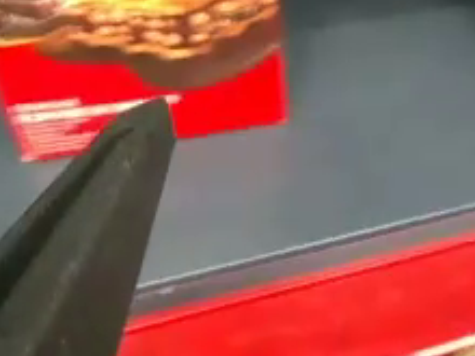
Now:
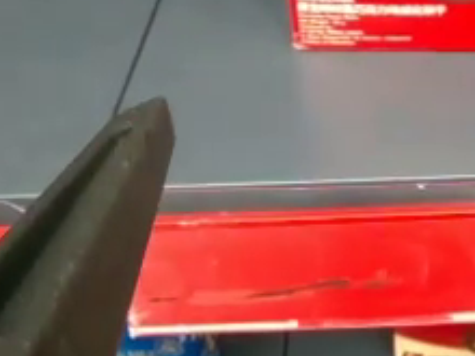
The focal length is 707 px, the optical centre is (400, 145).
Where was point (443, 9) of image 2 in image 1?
[177, 98]
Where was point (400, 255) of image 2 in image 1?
out of view
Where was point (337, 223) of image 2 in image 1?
hidden
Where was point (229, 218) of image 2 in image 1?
out of view
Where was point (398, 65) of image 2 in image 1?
hidden
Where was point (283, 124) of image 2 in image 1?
hidden
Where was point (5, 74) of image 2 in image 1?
out of view
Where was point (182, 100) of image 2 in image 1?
out of view
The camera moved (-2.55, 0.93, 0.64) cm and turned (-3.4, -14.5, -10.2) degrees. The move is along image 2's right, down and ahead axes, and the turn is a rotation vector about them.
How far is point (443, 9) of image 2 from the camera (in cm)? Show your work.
In image 1: (177, 98)
Lens distortion: small
Without the rotation = (177, 98) rotated by (3.4, 14.5, 10.2) degrees = (376, 37)
Shift in x = 376 - 443 = -67 px
Pixels from centre = 376 - 400 = -24 px
Depth = (focal length · move right - pixels from centre · move ahead) / shift = (707 · (-2.55) - (-24) · 0.64) / (-67) = (-1802.85 - (-15.36)) / (-67) = -1787.49 / (-67) = 26.7 cm
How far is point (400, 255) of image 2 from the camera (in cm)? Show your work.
In image 1: out of view, so can't triangulate
Depth ≈ 22.7 cm
